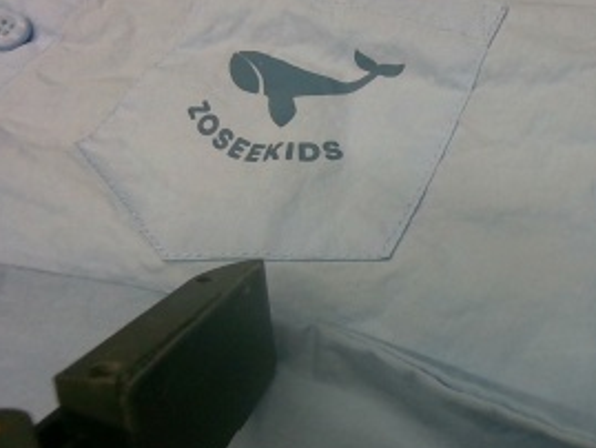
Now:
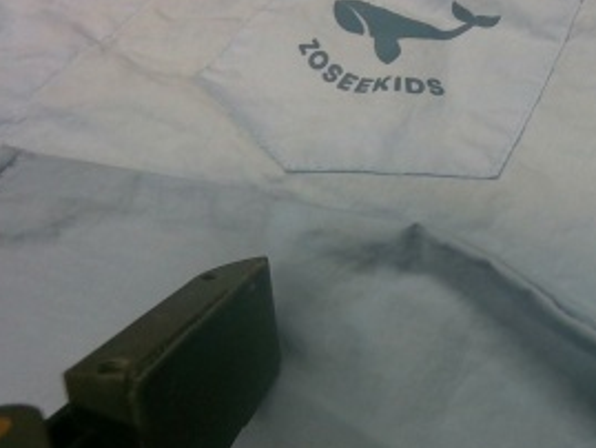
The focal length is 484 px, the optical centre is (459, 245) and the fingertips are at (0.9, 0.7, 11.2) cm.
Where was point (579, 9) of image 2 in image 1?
[486, 54]
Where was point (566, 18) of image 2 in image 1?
[472, 64]
